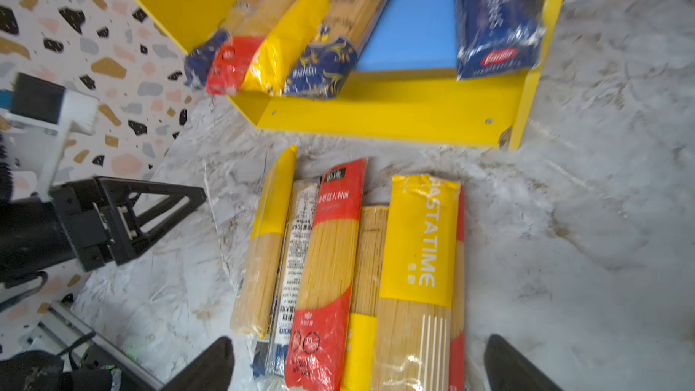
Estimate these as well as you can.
If the next step is backing off from the yellow PASTATIME pack at pixel [417, 277], which way, left or right in the camera image, should the gripper head?

left

To close the sideways distance to the red-ended pack at pixel [316, 358], should the arm shift left or right as seen by the wrist camera?

left

